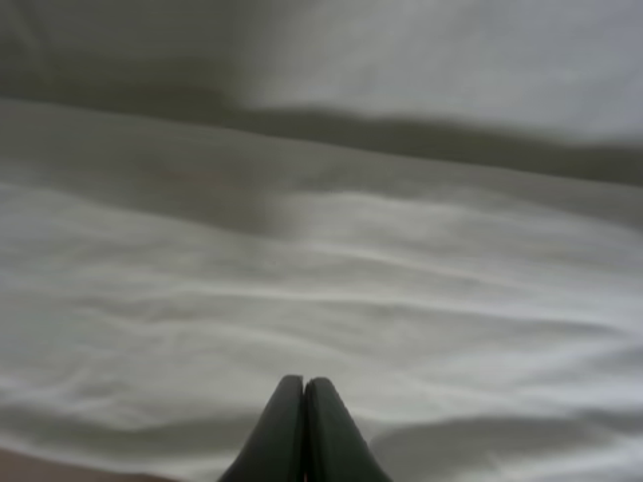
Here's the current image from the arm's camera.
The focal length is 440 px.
1. does the point at (437,425) exceed 31 centimetres in distance from the camera
(A) No (B) Yes
A
2. which of the point at (82,433) and the point at (437,257) does the camera see from farther away
(A) the point at (437,257) (B) the point at (82,433)
B
3. Say the depth of the point at (117,180).
(A) 11.6 centimetres (B) 20.1 centimetres
A
4. Which has the larger distance to the camera, the point at (67,450) or the point at (265,425)?
(A) the point at (67,450) (B) the point at (265,425)
A
5. Could you work out the distance between the point at (265,425) and the point at (437,425)?
(A) 4.8 centimetres (B) 19.5 centimetres (C) 9.7 centimetres
C
6. From this vantage point, how far off is the point at (588,366)?
(A) 28.6 centimetres (B) 13.0 centimetres
B
7. In three-dimensional space, how far apart are the point at (67,450) and the point at (437,257)?
(A) 3.6 centimetres (B) 17.0 centimetres (C) 7.8 centimetres (D) 36.9 centimetres
B
